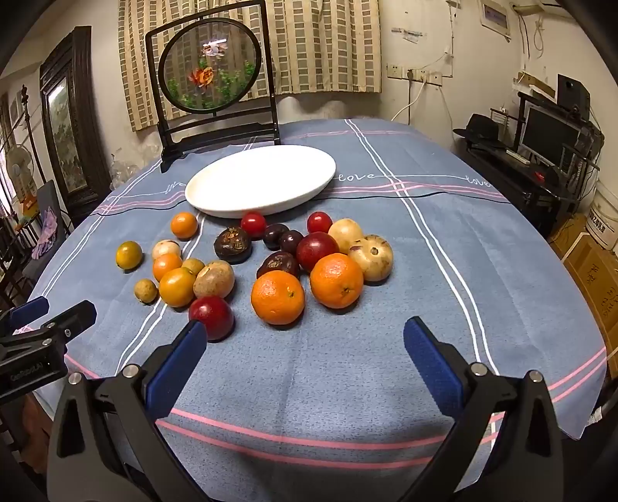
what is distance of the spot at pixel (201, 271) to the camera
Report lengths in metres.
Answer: Approximately 0.216 m.
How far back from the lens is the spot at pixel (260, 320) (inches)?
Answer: Approximately 7.9 in.
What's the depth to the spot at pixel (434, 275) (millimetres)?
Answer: Approximately 219 mm.
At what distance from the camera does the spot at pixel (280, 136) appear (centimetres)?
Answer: Approximately 63.7 cm.
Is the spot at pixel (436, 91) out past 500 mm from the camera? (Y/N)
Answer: Y.
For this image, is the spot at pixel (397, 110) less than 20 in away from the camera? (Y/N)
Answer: N.
